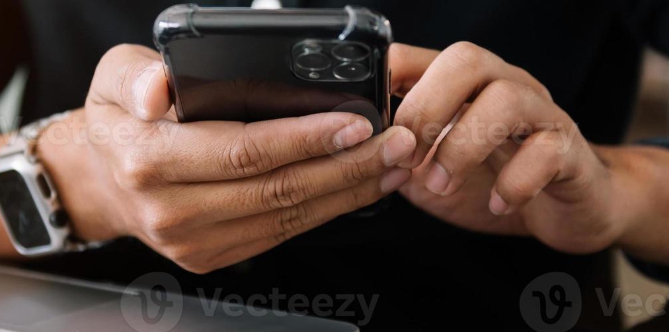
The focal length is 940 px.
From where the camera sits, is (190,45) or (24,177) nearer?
(190,45)

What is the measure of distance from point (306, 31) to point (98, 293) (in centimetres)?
26

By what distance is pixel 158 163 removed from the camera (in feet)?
1.58

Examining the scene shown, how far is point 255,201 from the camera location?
50 cm

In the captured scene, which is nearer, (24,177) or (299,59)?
(299,59)

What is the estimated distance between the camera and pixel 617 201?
2.08ft

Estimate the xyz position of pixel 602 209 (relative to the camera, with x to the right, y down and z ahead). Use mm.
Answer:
(173, 28, 620)

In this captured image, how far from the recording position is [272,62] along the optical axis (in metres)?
0.42

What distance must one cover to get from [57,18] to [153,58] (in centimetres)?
49

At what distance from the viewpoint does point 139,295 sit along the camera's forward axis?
57 centimetres

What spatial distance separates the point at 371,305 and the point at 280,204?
129mm

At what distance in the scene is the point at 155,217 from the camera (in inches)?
20.2

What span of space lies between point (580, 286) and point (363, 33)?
346 millimetres

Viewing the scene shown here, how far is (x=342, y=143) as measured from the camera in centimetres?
45

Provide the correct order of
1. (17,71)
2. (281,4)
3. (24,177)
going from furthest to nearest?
(17,71)
(281,4)
(24,177)

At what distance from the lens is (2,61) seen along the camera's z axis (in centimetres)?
101

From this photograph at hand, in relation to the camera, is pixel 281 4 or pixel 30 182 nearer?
pixel 30 182

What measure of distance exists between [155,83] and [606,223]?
336 mm

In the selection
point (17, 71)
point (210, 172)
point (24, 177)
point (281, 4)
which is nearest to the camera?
point (210, 172)

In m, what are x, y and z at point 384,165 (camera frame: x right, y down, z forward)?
(0.02, 0.00, 0.48)

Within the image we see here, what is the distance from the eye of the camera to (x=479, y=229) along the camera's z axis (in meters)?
0.69

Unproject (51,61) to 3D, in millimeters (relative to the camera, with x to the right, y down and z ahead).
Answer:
(-294, -108, 965)

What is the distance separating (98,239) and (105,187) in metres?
0.07
